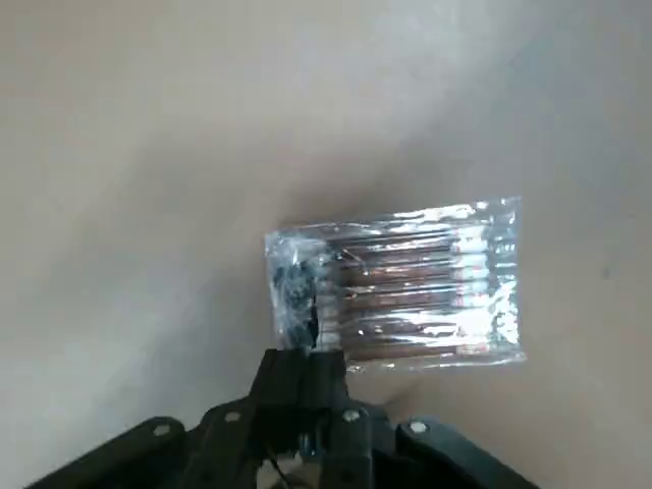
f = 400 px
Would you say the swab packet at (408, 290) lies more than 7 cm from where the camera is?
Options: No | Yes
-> Yes
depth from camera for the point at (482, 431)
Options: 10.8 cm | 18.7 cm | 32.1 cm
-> 18.7 cm
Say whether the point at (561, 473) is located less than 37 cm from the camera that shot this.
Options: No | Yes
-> Yes
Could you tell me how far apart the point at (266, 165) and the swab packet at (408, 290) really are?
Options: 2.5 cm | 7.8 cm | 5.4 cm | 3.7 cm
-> 7.8 cm
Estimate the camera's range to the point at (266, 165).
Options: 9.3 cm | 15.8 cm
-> 15.8 cm
